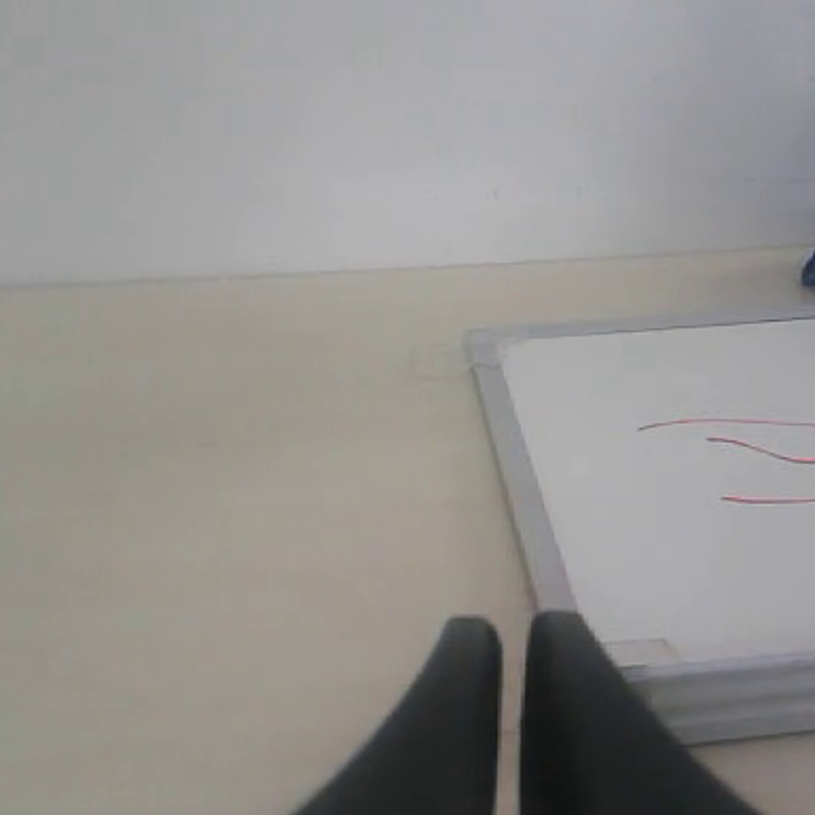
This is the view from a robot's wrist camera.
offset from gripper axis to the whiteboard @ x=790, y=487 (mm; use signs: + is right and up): (118, -100)
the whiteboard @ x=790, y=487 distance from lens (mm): 457
